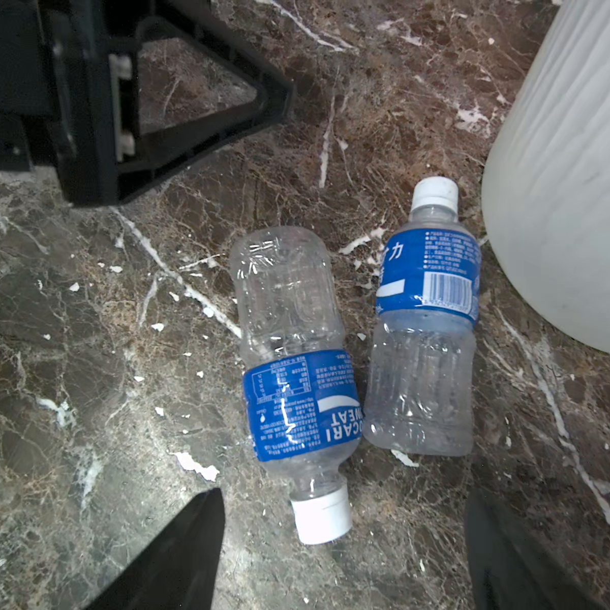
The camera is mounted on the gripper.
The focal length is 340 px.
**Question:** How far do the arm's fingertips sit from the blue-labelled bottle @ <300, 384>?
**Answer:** About 0.082 m.

